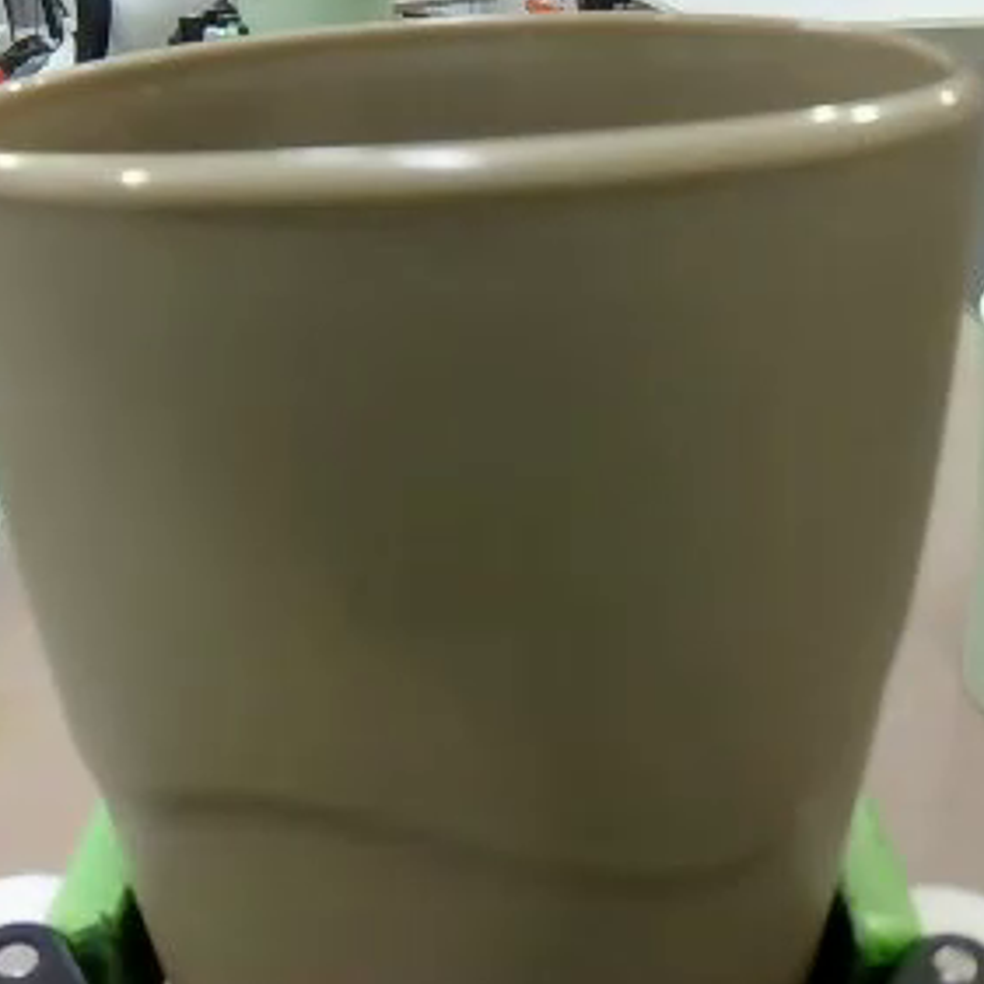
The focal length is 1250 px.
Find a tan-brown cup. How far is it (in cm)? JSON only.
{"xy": [460, 386], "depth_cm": 6.4}
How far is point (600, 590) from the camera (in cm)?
7.1
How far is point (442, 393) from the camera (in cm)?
6.4
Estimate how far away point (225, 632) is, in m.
0.075
